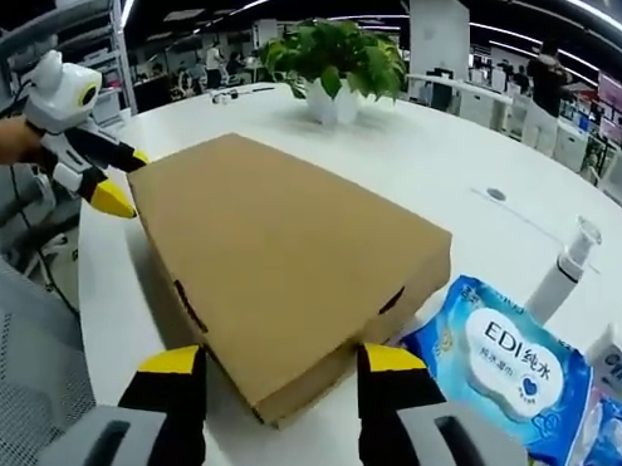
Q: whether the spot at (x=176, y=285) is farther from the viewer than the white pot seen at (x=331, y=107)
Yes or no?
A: No.
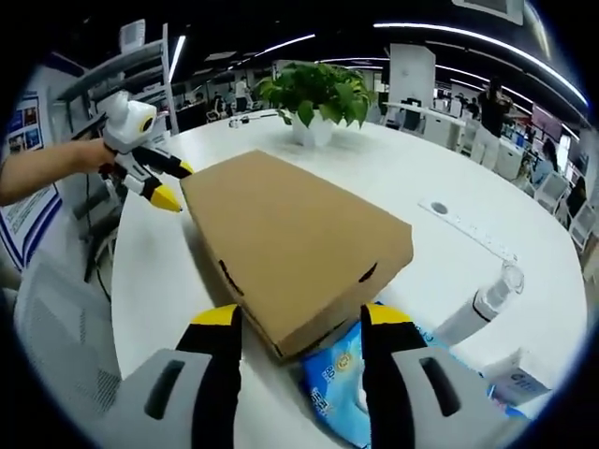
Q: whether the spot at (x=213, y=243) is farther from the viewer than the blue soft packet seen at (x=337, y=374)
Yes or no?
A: Yes.
